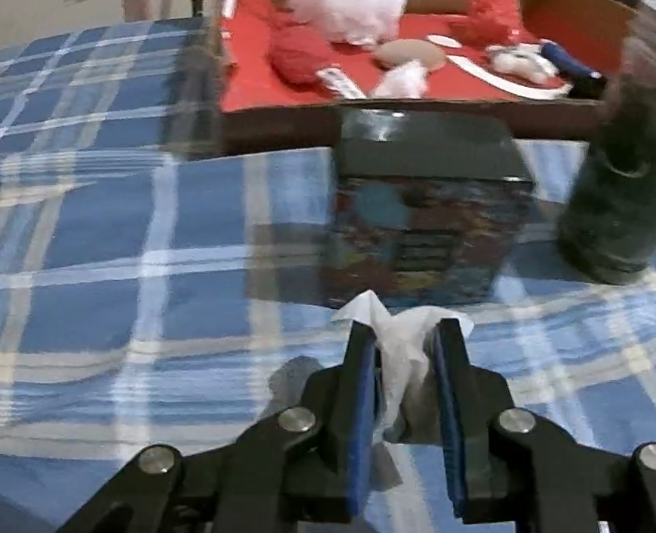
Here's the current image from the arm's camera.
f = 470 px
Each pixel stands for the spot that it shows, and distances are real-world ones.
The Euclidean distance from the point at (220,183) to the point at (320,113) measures 6.0 centimetres.
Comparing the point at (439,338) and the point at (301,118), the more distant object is the point at (301,118).
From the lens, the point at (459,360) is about 10.1 centimetres away.
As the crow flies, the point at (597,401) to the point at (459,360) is 9.3 centimetres.
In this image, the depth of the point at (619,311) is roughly 18.0 centimetres.
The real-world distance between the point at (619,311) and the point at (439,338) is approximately 12.2 centimetres.
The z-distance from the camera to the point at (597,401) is 15.1 centimetres.
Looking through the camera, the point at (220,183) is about 22.3 centimetres away.
